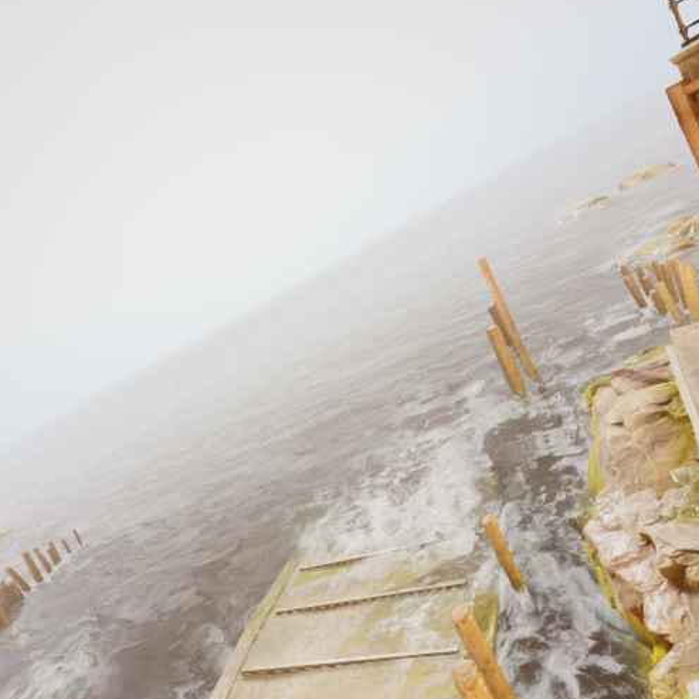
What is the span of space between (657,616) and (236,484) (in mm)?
23389

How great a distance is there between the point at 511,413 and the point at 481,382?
167 inches

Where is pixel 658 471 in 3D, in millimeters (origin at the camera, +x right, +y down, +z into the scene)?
(5765, 2255, 8780)

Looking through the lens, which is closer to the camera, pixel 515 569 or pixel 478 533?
pixel 515 569

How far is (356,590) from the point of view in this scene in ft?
40.4

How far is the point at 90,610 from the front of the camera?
21.5 meters

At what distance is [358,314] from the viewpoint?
65976mm

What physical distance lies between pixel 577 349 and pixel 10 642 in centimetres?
3036

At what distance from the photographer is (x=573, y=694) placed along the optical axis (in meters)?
8.46

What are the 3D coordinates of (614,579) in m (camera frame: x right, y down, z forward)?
(4.31, 3.72, 7.75)

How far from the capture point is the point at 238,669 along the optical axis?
11654 millimetres

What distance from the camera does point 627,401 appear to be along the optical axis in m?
11.6

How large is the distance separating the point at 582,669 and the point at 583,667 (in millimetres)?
60

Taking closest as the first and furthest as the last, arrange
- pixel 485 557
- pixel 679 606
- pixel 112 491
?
1. pixel 679 606
2. pixel 485 557
3. pixel 112 491

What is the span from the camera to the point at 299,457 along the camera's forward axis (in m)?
25.7

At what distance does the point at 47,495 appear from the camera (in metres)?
58.5

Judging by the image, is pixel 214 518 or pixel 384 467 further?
pixel 214 518

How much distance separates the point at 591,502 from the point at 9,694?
69.4 feet

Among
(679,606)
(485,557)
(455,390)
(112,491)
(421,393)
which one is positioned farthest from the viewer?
(112,491)

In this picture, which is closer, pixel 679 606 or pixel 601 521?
pixel 679 606

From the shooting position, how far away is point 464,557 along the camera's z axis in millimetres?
11440

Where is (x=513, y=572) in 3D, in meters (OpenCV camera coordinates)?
(3.35, 4.53, 9.67)

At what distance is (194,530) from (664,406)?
21605 mm
